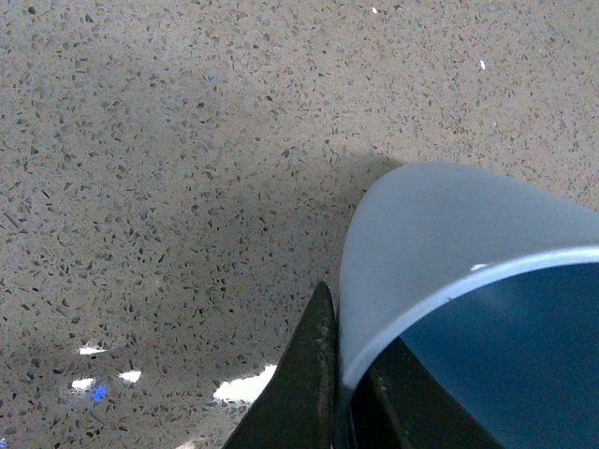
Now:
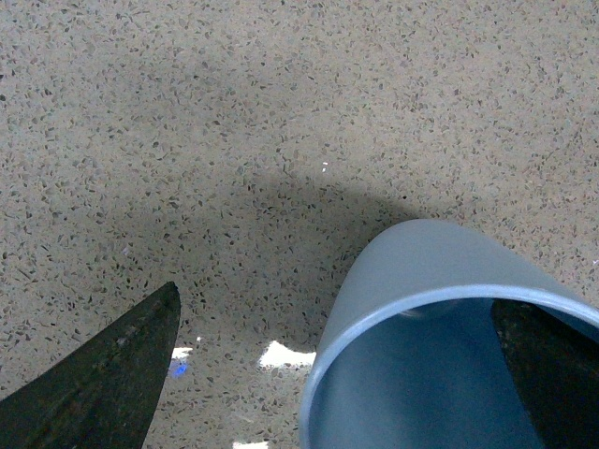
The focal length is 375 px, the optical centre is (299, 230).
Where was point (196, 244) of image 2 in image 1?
[228, 222]
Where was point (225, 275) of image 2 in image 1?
[254, 262]
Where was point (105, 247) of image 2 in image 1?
[123, 206]
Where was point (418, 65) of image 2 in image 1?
[464, 91]
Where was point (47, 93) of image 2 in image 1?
[88, 19]
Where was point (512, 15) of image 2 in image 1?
[542, 69]
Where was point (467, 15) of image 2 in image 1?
[507, 58]
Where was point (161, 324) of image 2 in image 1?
on the gripper
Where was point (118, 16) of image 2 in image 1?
out of view
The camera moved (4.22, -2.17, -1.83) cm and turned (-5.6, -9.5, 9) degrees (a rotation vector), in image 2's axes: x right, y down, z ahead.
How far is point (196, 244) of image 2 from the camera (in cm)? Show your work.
Match in image 1: (228, 222)
Lens distortion: small
With the camera's turn undone = (228, 222) rotated by (5.6, 9.5, -9) degrees = (287, 192)
Parallax in x = 287 − 196 = 91 px
Pixels from centre = 287 − 299 = -12 px
Depth = (focal length × move right − pixels from centre × move ahead) / parallax = (375 × 4.22 − (-12) × (-1.83)) / 91 = (1582.5 − 21.96) / 91 = 1560.54 / 91 = 17.1 cm
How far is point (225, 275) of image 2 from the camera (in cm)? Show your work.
Match in image 1: (254, 262)
Lens distortion: small
With the camera's turn undone = (254, 262) rotated by (5.6, 9.5, -9) degrees = (319, 227)
Parallax in x = 319 − 225 = 94 px
Pixels from centre = 319 − 299 = 20 px
Depth = (focal length × move right − pixels from centre × move ahead) / parallax = (375 × 4.22 − 20 × (-1.83)) / 94 = (1582.5 − (-36.6)) / 94 = 1619.1 / 94 = 17.2 cm
